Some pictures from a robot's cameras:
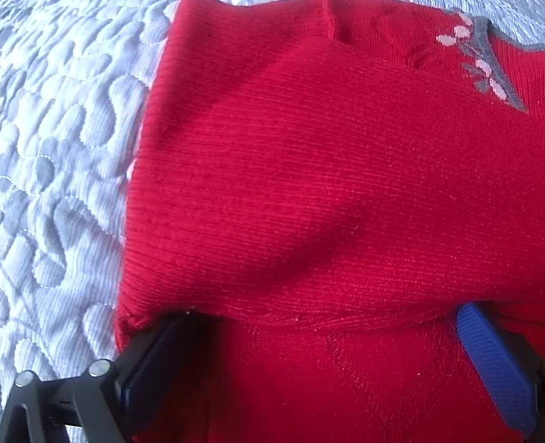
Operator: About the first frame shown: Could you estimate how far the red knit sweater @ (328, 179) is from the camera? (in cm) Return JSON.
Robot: {"answer_cm": 9.2}
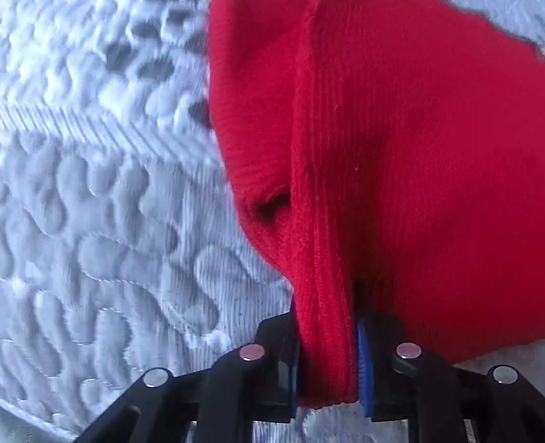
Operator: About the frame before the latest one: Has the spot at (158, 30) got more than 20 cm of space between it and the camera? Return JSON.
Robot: {"answer": false}
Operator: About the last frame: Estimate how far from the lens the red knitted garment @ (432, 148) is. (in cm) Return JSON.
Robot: {"answer_cm": 14.9}
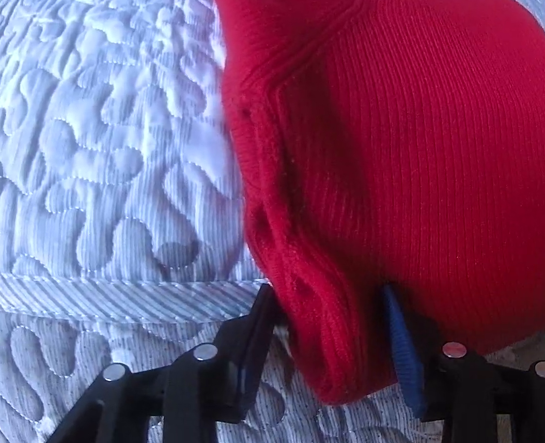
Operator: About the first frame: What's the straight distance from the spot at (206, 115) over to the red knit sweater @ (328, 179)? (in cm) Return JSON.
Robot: {"answer_cm": 4.9}
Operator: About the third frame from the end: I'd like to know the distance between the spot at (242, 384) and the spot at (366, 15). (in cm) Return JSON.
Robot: {"answer_cm": 18.6}
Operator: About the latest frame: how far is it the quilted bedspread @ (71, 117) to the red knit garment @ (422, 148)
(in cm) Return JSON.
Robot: {"answer_cm": 16.0}
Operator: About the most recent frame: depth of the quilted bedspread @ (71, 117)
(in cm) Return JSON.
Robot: {"answer_cm": 12.6}
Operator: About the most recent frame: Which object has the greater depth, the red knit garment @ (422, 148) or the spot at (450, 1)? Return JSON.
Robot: {"answer": "spot at (450, 1)"}
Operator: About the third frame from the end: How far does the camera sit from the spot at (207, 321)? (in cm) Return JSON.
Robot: {"answer_cm": 10.3}
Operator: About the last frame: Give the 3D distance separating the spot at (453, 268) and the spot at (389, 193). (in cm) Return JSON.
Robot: {"answer_cm": 4.0}
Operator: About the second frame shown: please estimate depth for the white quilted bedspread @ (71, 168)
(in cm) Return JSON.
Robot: {"answer_cm": 12.9}
